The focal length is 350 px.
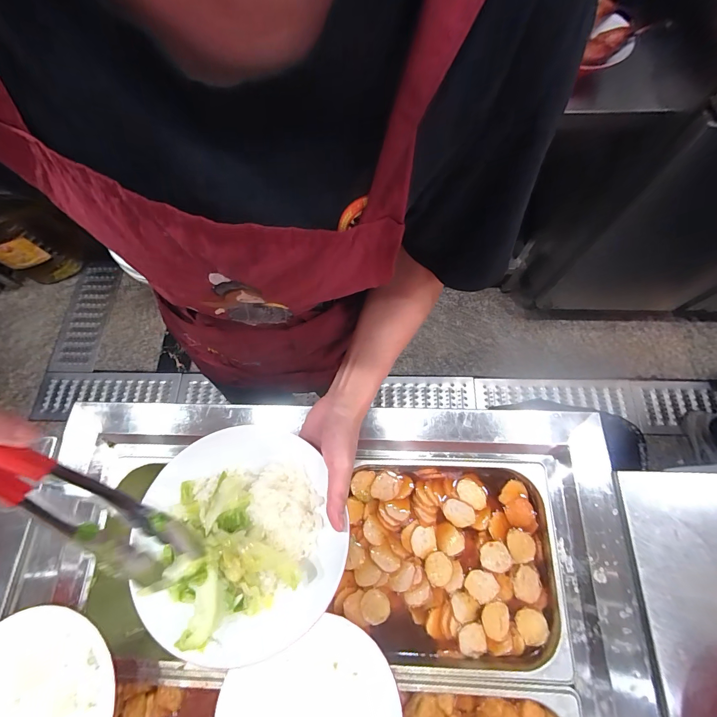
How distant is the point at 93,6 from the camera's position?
0.13 m

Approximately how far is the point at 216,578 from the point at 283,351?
24.0 cm

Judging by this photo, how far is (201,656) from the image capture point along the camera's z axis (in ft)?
0.95

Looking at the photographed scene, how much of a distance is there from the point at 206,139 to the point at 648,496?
62.6cm

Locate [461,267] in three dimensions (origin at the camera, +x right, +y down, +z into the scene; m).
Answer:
(0.097, -0.086, 0.328)

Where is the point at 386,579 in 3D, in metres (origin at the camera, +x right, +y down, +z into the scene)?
(0.039, 0.311, 0.489)

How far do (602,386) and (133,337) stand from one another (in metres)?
1.91

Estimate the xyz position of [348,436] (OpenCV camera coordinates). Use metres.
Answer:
(-0.010, 0.079, 0.348)

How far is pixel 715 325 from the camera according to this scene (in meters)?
1.42

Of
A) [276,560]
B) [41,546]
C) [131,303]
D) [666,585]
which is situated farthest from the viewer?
[131,303]

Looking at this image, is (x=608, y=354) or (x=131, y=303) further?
(x=131, y=303)

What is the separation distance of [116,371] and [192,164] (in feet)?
5.13

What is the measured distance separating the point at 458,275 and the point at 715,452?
1.42 metres

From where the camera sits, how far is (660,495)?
466 mm

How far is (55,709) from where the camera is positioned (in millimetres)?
396

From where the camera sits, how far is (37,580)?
0.47 m

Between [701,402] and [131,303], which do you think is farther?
[131,303]

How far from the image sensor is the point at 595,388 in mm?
1331

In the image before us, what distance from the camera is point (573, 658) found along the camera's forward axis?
0.43 m

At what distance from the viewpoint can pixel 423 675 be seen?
0.44m

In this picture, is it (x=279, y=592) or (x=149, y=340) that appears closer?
(x=279, y=592)

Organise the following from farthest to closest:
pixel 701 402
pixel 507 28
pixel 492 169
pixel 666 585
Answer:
pixel 701 402 > pixel 666 585 > pixel 492 169 > pixel 507 28

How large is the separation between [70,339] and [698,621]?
200.3cm
